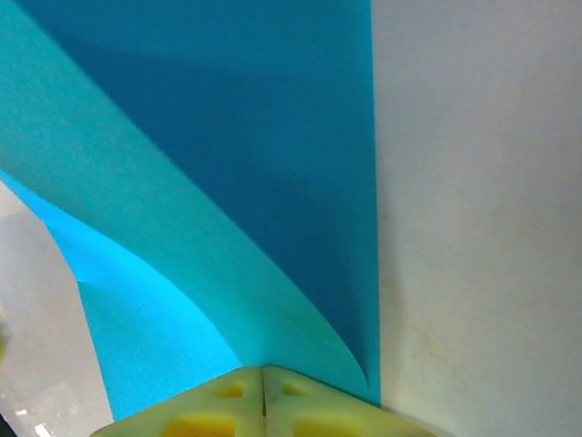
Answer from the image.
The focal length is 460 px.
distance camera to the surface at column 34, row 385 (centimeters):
21.7
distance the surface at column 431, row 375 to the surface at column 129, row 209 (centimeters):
6.0
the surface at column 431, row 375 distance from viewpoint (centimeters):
6.7
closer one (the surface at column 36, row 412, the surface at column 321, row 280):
surface at column 321, row 280
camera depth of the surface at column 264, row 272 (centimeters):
7.6
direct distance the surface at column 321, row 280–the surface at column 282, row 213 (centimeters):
1.2
